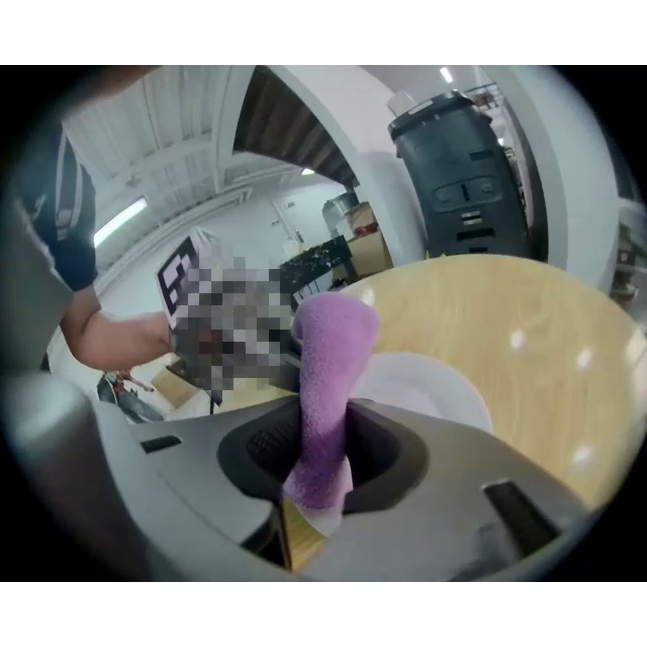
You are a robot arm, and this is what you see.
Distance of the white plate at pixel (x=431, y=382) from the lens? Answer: Approximately 4.1 inches
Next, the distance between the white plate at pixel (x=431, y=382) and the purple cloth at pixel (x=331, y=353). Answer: Approximately 3.6 inches
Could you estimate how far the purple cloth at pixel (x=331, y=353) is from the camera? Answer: Approximately 3.4 inches
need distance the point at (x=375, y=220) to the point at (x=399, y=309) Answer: Approximately 52.7 inches
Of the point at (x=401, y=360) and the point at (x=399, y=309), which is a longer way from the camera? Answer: The point at (x=399, y=309)
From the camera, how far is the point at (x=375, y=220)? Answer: Approximately 46.1 inches
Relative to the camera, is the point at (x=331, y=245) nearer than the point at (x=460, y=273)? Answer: No
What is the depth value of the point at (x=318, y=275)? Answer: Approximately 29.5 inches
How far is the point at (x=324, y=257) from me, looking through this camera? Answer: Approximately 29.8 inches
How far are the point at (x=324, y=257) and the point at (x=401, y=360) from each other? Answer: Approximately 28.5 inches
